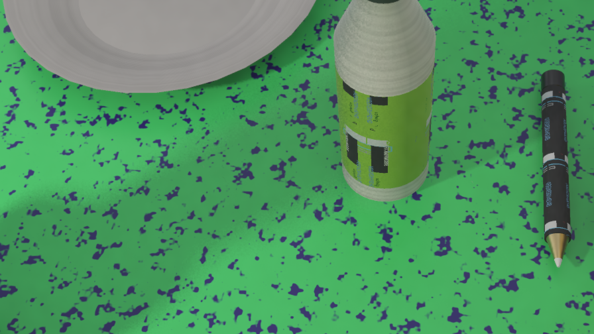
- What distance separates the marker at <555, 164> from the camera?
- 61.3 centimeters
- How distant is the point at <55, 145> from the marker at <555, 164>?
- 33.5 centimeters
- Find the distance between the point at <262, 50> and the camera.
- 67.9 centimeters
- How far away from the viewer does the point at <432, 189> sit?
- 62.8 centimeters
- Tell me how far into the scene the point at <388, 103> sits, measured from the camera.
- 54.3 centimeters
